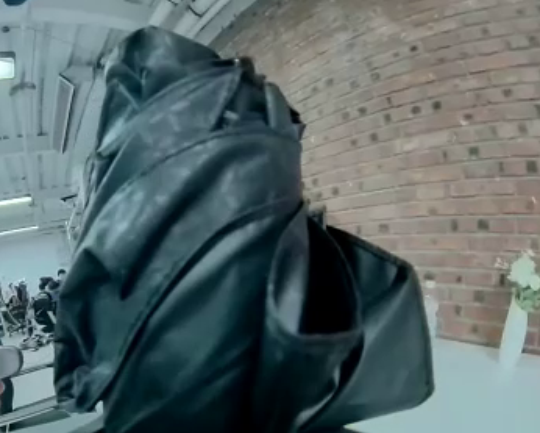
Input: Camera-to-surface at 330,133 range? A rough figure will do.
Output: 109 cm
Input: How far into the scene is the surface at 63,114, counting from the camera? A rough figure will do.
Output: 163 cm
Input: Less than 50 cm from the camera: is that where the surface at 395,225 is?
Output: nope
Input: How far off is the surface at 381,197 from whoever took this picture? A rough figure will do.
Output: 96 cm
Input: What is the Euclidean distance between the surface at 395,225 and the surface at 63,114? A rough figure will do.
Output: 254 cm
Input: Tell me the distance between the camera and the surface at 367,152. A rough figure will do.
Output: 99 cm
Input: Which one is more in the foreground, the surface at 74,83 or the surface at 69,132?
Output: the surface at 74,83
